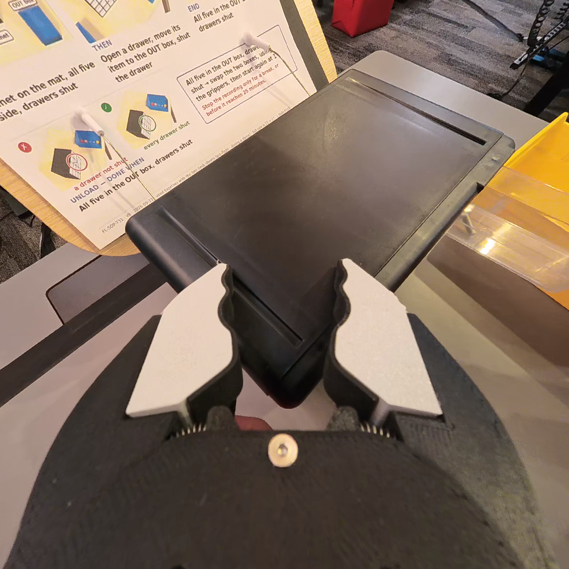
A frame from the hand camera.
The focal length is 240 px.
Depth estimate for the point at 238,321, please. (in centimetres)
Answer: 13 centimetres
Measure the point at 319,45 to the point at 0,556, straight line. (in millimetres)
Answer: 657 millimetres
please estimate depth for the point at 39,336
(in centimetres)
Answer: 35 centimetres
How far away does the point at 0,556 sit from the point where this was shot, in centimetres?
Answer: 25 centimetres
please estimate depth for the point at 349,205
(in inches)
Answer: 6 inches
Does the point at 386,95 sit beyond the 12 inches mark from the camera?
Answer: Nope
